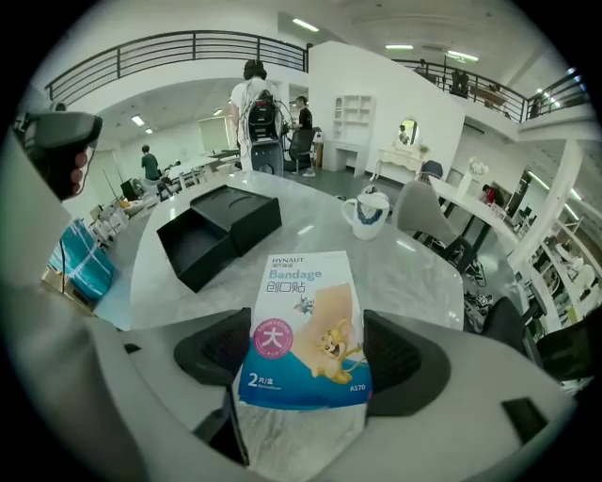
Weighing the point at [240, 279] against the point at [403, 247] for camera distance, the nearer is the point at [240, 279].
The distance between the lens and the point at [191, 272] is 21 cm.
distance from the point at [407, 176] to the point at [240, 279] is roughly 379 cm
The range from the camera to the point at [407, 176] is 263 cm.
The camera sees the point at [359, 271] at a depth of 27 cm.
